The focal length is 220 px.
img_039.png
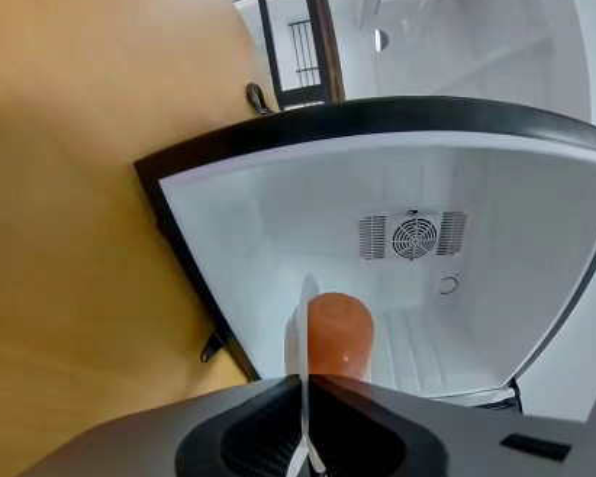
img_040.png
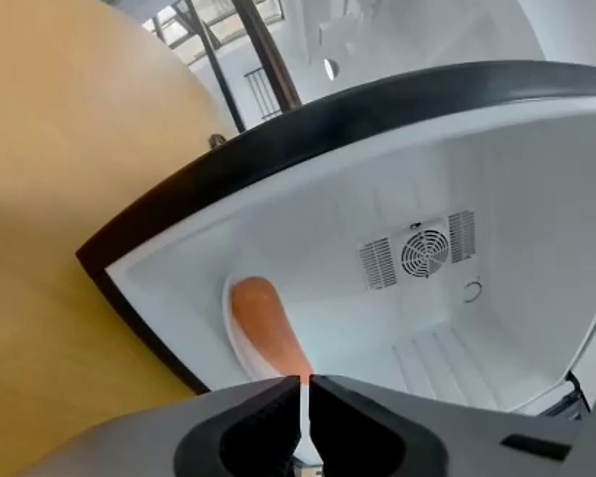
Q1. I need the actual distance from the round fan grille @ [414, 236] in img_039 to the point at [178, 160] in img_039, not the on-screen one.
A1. Approximately 36.8 cm.

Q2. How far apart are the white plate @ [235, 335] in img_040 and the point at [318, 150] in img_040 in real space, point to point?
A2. Approximately 17.1 cm.

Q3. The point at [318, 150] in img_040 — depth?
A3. Approximately 8.8 cm.

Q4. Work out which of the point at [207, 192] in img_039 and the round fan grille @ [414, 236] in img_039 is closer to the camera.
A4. The point at [207, 192] in img_039.

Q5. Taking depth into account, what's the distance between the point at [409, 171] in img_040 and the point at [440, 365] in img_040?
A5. Approximately 31.4 cm.

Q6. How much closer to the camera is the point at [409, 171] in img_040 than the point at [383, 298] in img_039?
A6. 16.0 cm.

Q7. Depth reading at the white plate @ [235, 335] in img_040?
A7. Approximately 18.4 cm.

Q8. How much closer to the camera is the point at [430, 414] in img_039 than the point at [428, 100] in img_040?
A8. 2.2 cm.

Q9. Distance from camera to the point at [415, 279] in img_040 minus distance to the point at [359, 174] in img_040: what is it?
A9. Approximately 5.2 cm.

